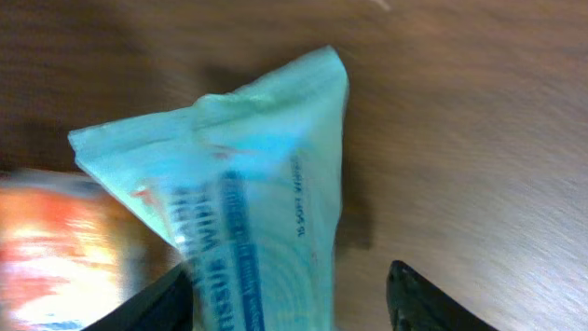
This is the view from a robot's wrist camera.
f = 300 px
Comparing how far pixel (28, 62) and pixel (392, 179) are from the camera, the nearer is pixel (392, 179).
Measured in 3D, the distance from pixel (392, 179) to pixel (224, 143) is 5.6 centimetres.
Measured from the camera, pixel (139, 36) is 11.1 centimetres away.
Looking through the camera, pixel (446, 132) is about 9.4 centimetres away.
